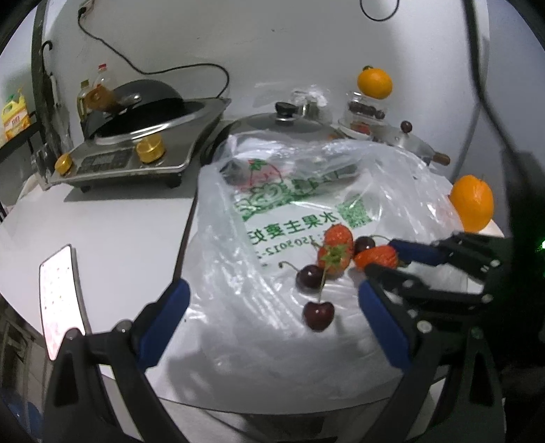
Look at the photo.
**Can you tell me whether pixel (206, 142) or pixel (211, 367) is closer to the camera? Format: JSON**
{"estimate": "pixel (211, 367)"}

**Please determine how far apart pixel (261, 352) and pixel (343, 85) are. Give it in millimeters. Format: JSON**
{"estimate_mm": 698}

**What's the distance to pixel (261, 352) from the camera position in millimeters? Format: JSON**
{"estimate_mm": 150}

**Which is nearest the camera out of pixel (355, 312) and pixel (223, 384)? Format: JSON**
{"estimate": "pixel (223, 384)"}

**Please tell me the depth of pixel (412, 86) as seen from the camera. Give it in millimeters. Format: JSON**
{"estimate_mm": 507}

**Given 400 millimetres, is pixel (343, 85) nearer the camera than that? Format: JSON**
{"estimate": false}

**Tell me the distance between pixel (211, 367) and pixel (412, 86). Give it in millimeters. Format: JSON**
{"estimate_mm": 864}

